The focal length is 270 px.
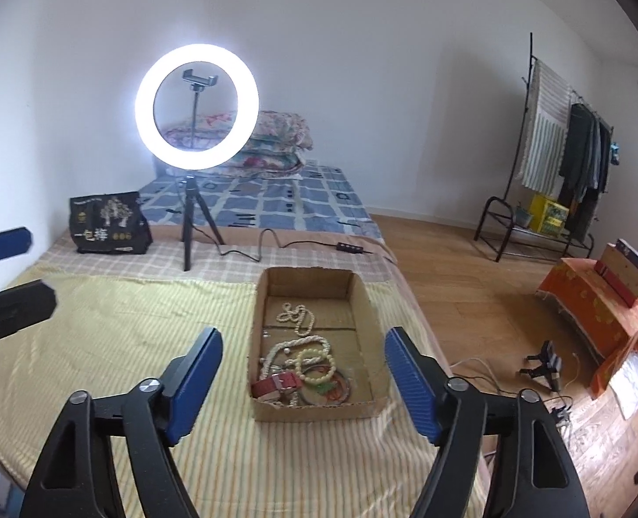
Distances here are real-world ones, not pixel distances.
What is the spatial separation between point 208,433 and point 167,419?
26.8 centimetres

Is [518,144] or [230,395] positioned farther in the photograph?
[518,144]

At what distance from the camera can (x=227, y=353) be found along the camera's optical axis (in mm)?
363

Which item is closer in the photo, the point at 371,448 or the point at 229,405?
the point at 371,448

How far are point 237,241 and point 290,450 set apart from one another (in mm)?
514

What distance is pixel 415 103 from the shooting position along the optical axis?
4.897 ft

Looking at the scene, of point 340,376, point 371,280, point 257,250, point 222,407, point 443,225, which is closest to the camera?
point 222,407

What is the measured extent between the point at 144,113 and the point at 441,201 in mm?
1964

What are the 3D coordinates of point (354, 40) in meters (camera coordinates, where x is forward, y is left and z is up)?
(1.261, -0.246, 1.350)

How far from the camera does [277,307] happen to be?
46.1 centimetres

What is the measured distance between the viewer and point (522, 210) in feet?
4.966

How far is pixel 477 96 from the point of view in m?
1.435

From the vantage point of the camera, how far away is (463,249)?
1619mm

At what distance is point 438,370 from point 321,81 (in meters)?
1.744

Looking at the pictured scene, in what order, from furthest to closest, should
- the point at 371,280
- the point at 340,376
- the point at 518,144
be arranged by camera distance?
the point at 518,144
the point at 371,280
the point at 340,376

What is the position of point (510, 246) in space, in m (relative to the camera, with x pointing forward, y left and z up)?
(1.763, -1.537, 0.100)

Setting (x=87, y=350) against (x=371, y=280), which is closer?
(x=87, y=350)

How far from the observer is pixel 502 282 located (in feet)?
4.308

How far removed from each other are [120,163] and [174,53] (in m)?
0.725

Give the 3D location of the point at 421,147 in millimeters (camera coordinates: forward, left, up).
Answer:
(1661, -714, 767)

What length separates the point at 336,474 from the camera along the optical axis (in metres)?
0.233

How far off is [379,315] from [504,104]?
2.078 metres

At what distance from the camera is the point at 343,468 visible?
240mm
